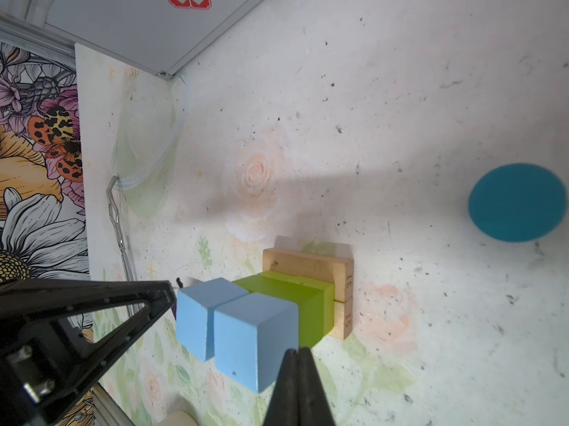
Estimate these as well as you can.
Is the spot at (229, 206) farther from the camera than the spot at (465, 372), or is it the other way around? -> spot at (229, 206)
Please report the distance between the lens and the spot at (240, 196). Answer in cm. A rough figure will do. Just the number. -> 24
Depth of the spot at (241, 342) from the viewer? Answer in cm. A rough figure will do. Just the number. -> 10
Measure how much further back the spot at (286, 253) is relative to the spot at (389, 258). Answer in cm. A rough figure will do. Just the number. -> 4
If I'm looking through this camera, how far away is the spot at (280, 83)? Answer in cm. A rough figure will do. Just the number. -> 20
